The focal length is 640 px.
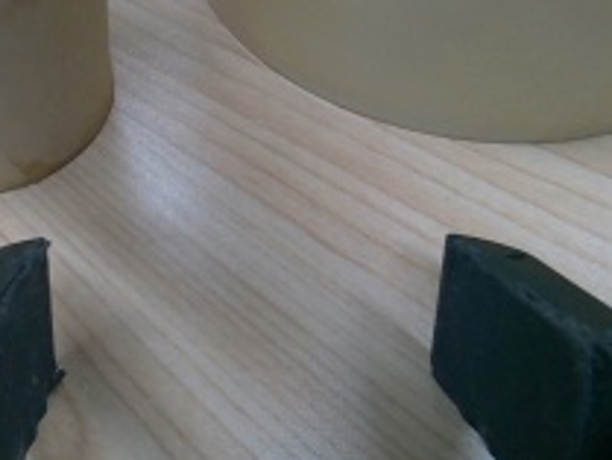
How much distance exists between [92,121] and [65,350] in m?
0.046

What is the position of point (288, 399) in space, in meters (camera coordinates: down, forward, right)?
(0.028, 0.105, -0.003)

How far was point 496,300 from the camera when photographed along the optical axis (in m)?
0.082

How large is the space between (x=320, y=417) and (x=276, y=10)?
79 mm

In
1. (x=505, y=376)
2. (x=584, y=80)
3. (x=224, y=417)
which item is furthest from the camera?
(x=584, y=80)

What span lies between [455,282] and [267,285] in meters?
0.035

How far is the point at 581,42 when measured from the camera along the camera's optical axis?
0.388 feet

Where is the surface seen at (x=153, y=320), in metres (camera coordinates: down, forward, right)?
(0.016, 0.107, -0.026)

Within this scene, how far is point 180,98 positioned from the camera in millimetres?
134

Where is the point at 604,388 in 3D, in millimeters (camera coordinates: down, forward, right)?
(15, 67, 28)

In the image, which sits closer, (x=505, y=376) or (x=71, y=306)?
(x=505, y=376)

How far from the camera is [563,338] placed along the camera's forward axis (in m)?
0.071

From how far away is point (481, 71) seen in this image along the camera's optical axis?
4.85 inches

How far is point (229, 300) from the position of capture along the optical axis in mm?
112

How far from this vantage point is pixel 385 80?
129 mm

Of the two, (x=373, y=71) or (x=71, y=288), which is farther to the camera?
(x=373, y=71)

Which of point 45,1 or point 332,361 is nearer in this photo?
point 45,1

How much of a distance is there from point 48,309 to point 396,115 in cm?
8.3

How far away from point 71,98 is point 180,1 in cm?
5.2

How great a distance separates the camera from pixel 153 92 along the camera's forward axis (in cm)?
13.4

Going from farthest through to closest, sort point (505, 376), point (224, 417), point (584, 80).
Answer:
point (584, 80) > point (224, 417) > point (505, 376)

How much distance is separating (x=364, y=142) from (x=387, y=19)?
0.086 ft

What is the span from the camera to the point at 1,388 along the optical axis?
2.48 inches
